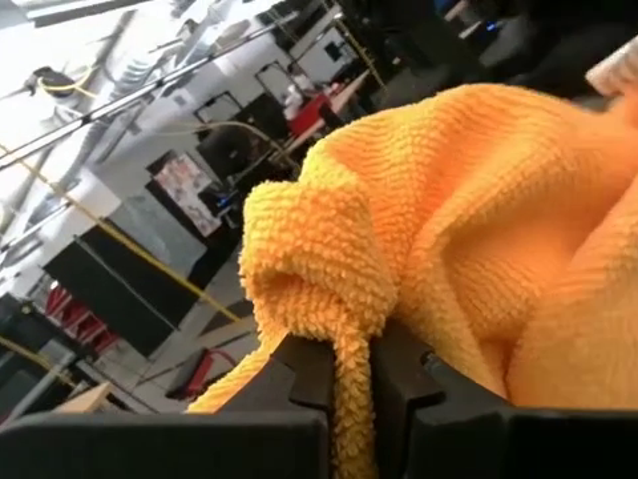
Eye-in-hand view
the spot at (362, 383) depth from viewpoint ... 7.6 cm
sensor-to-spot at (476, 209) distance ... 9.9 cm
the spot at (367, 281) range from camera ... 8.2 cm
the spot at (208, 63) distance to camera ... 476.5 cm
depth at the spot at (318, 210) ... 8.1 cm
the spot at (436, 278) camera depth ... 9.4 cm
